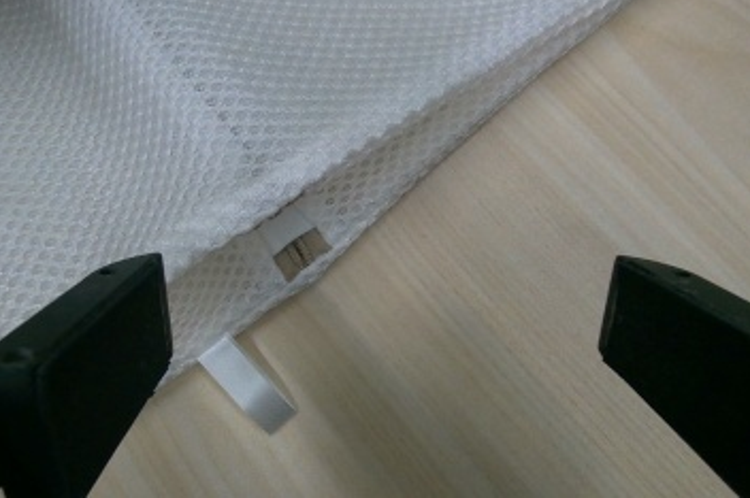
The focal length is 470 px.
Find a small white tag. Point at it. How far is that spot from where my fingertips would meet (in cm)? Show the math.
Where the fingertips would meet: pixel (381, 269), depth: about 11.2 cm
Small white tag: pixel (237, 373), depth: about 13.3 cm
Ahead = object depth - fingertip depth = 13.3 - 11.2 = 2.1 cm
Right of the fingertips: about -3.9 cm
Down from the fingertips: about 3.1 cm
Distance = sqrt(ahead^2 + right^2 + down^2) = sqrt(2.1^2 + (-3.9)^2 + 3.1^2) = 5.4 cm
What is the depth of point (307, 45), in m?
0.139
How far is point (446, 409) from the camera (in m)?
0.131
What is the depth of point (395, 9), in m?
0.142
